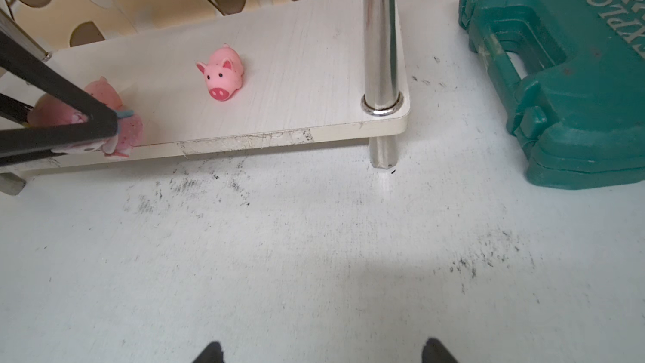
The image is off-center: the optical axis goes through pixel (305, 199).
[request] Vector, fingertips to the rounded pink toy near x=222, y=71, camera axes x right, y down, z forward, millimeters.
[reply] [-83, -152, 159]
